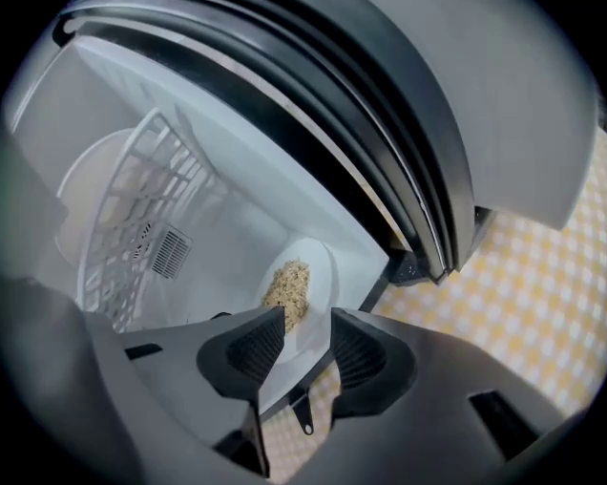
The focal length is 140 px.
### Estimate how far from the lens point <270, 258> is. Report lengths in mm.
280

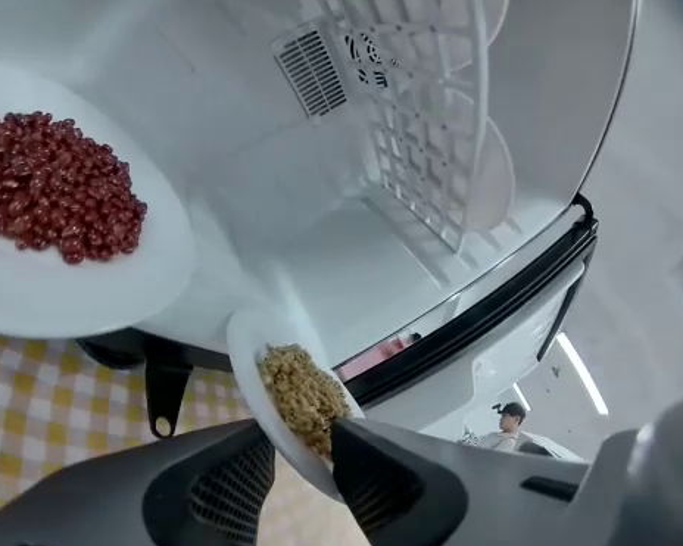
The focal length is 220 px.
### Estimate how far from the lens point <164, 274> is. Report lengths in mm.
78

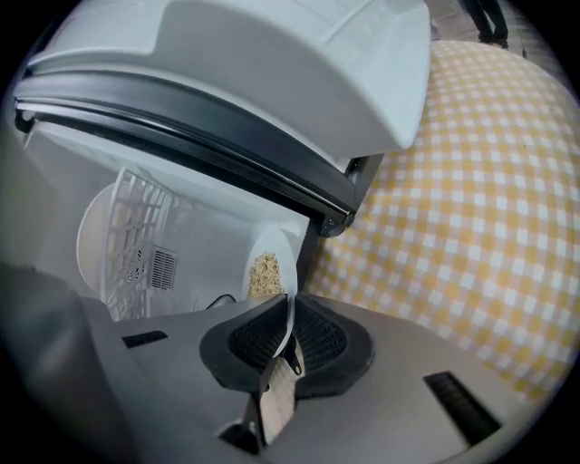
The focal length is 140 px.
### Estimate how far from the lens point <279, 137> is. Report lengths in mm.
73

